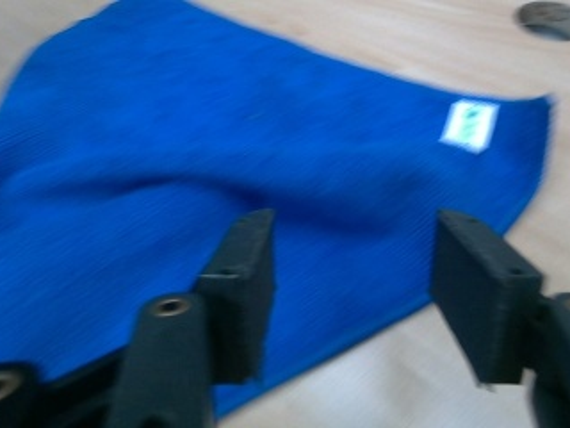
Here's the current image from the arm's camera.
<question>is the small white tag thinner than 0.96 cm across
Write 1 for yes and 0 for no.</question>
<answer>0</answer>
<question>How far from the camera would you say the blue microfibre cloth is? (Unit: centimetres) Round it.</question>
<answer>21</answer>
